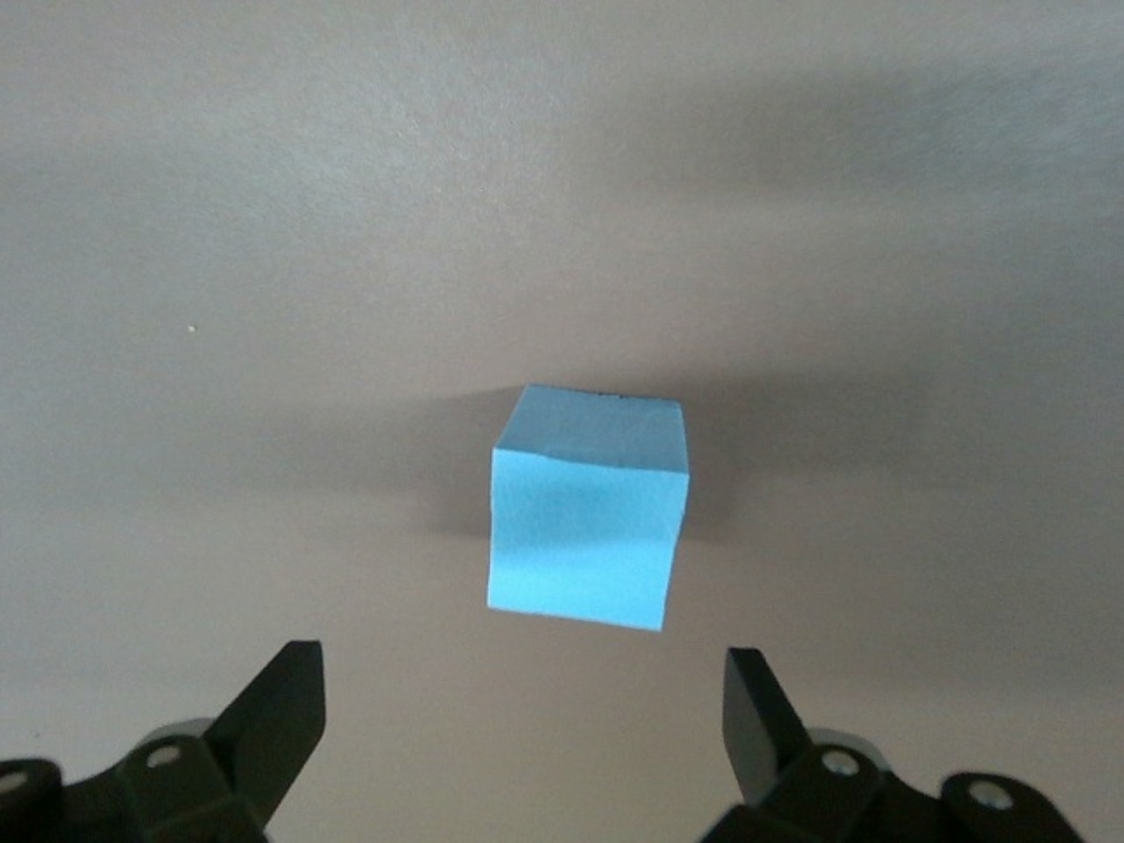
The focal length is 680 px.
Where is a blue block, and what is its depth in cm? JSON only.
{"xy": [590, 475], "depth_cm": 20.6}
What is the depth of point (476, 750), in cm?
32.4
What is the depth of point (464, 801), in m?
0.338
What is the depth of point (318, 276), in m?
0.245
